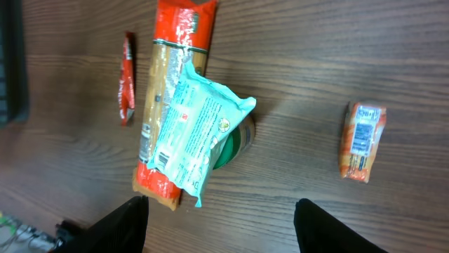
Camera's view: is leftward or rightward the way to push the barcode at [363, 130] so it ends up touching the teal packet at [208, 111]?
Leftward.

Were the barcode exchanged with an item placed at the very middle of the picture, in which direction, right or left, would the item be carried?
Right.

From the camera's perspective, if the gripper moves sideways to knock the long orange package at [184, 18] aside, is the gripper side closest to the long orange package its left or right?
Left.

